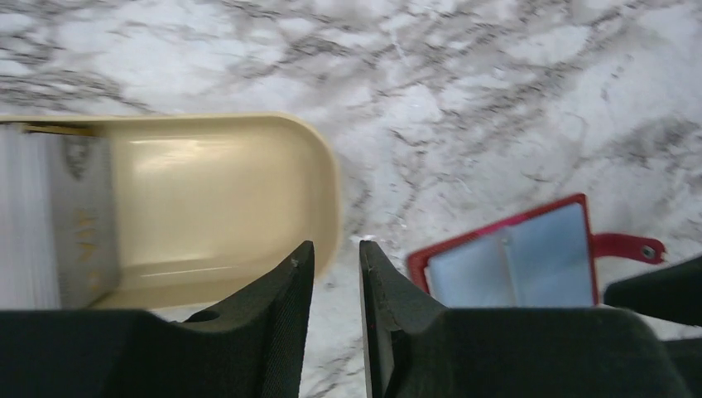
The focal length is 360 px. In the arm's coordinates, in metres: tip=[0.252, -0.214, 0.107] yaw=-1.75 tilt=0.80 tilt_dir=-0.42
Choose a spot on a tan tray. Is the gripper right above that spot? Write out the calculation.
Tan tray: pixel (228, 177)
Going straight down, the gripper lands at: (308, 216)
Error right in the image ≈ -0.051 m
Error up in the image ≈ 0.026 m
Image right, in the arm's axes = (cos(yaw), sin(yaw)) = (cos(-1.75), sin(-1.75)) = (-0.178, -0.984)
Image up, in the arm's axes = (-sin(yaw), cos(yaw)) = (0.984, -0.178)
Move = error right × image right + error up × image up = -0.051 × (-0.178, -0.984) + 0.026 × (0.984, -0.178) = (0.035, 0.046) m
Goal = tip + move = (0.252, -0.214) + (0.035, 0.046) = (0.287, -0.168) m
Length of the move = √(0.035² + 0.046²) = 0.058 m
Lined up (within 0.02 m)? 0.058 ≥ 0.02, so no
